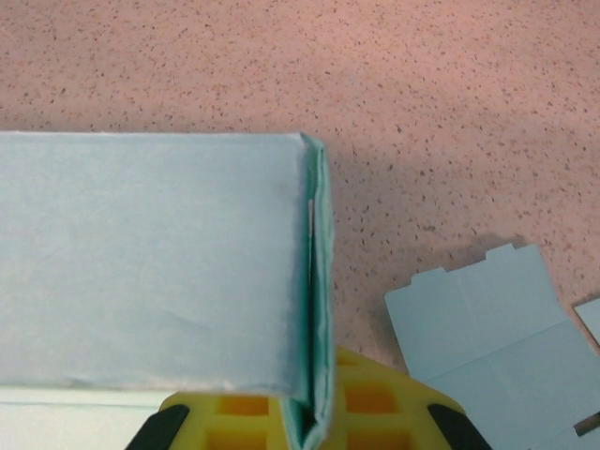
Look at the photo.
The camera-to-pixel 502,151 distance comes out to 23.9 centimeters.
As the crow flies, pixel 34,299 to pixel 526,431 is 20.4 centimeters.
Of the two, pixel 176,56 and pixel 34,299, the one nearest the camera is pixel 34,299.
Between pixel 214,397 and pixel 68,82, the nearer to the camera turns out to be pixel 214,397.
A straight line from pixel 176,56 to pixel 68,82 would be 8.1 centimeters long.
